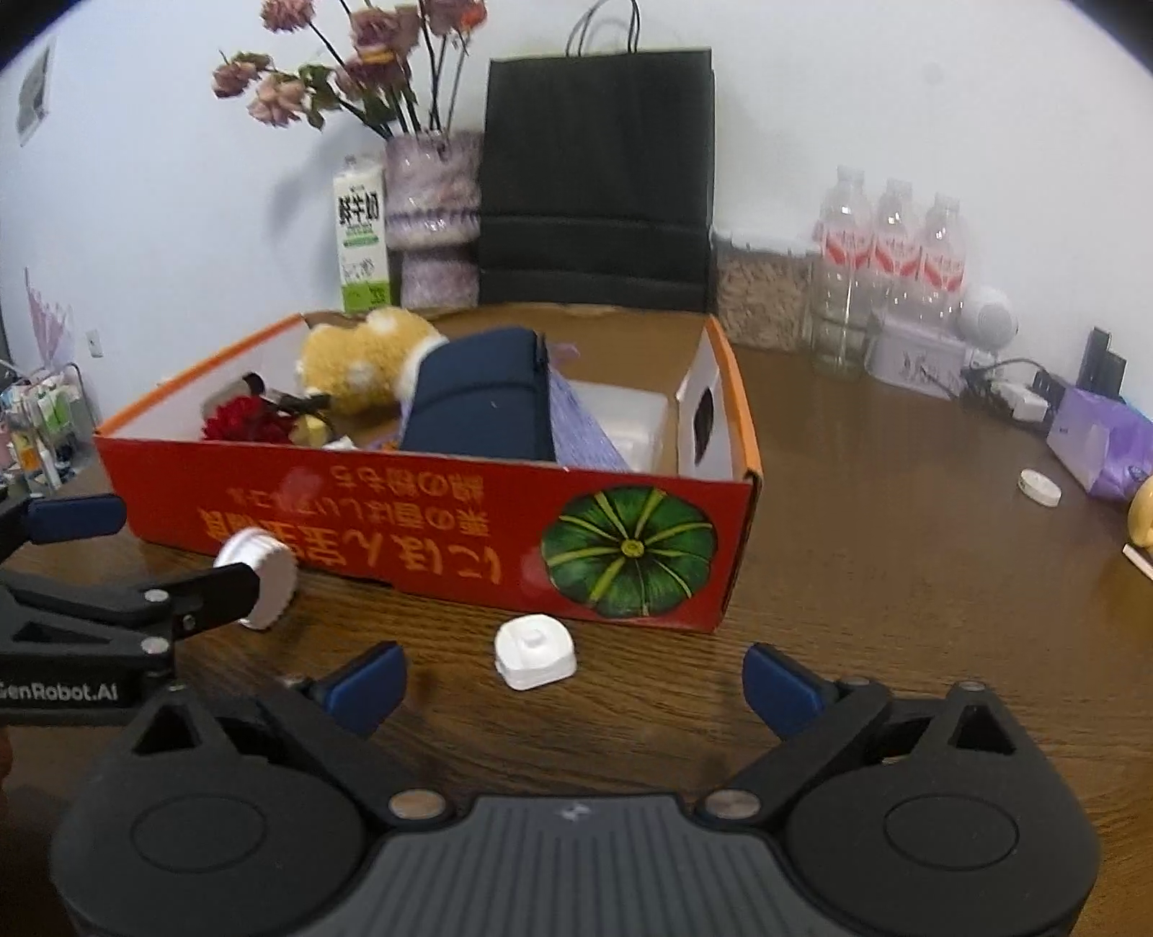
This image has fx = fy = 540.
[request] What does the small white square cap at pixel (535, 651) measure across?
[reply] approx. 0.029 meters
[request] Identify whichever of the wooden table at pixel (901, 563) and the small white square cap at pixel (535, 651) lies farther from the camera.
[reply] the wooden table
